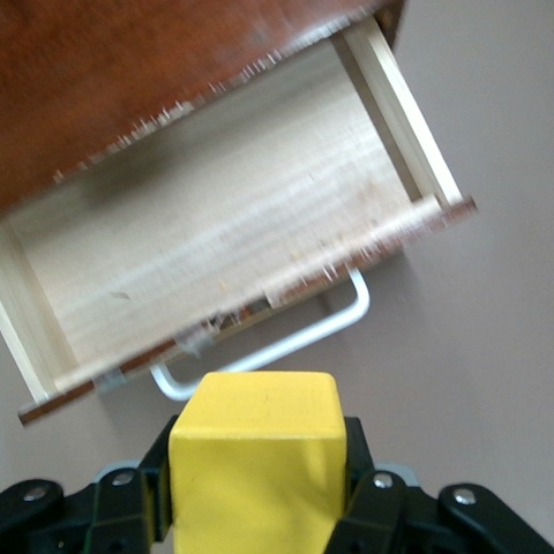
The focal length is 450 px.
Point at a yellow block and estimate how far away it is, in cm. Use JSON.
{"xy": [256, 441], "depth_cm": 11.6}
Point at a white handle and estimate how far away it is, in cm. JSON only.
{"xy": [177, 391], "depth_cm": 32.1}
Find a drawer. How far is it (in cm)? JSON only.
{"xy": [300, 179], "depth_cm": 34.4}
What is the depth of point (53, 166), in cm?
26.5
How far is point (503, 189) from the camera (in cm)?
45.7
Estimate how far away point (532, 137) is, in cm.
45.6
